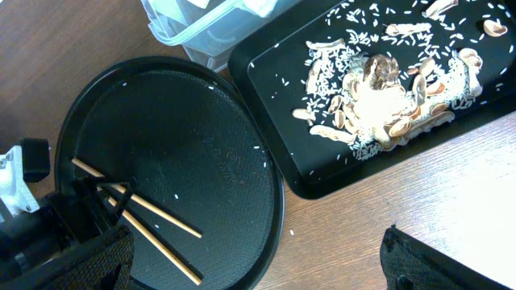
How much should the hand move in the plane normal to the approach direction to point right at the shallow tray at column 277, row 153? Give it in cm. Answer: You'd move 2.4cm to the right and 6.5cm down.
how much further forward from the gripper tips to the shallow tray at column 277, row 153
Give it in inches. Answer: Something like 7.9in.
